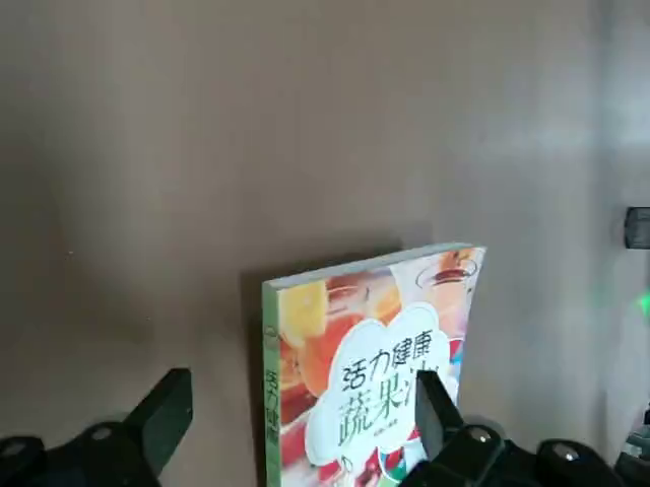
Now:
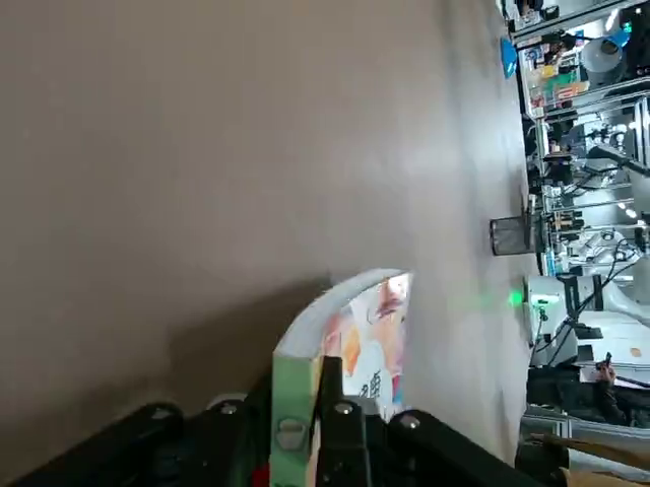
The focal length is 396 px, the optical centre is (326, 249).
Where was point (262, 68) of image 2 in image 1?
[366, 43]
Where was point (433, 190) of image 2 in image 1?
[547, 167]
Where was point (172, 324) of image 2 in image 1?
[265, 249]
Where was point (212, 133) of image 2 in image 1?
[314, 102]
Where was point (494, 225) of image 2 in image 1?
[631, 214]
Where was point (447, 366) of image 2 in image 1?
[533, 349]
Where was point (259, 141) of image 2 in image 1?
[355, 109]
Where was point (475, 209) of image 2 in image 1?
[607, 193]
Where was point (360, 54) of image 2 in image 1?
[476, 23]
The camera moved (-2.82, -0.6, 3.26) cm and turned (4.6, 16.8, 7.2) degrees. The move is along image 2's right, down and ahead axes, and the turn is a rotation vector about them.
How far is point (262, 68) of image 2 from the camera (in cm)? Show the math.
In image 1: (366, 43)
Lens distortion: small
Corrected for the turn = (366, 43) rotated by (-4.6, -16.8, -7.2) degrees = (226, 82)
Parallax in x = 226 − 262 = -36 px
Pixels from centre = 226 − 326 = -100 px
Depth = (focal length × move right − pixels from centre × move ahead) / parallax = (396 × (-2.82) − (-100) × 3.26) / (-36) = (-1116.72 − (-326)) / (-36) = -790.72 / (-36) = 22.0 cm
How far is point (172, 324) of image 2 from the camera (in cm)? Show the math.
In image 1: (265, 249)
Lens distortion: small
Corrected for the turn = (265, 249) rotated by (-4.6, -16.8, -7.2) degrees = (139, 299)
Parallax in x = 139 − 172 = -33 px
Pixels from centre = 139 − 326 = -187 px
Depth = (focal length × move right − pixels from centre × move ahead) / parallax = (396 × (-2.82) − (-187) × 3.26) / (-33) = (-1116.72 − (-609.62)) / (-33) = -507.1 / (-33) = 15.4 cm
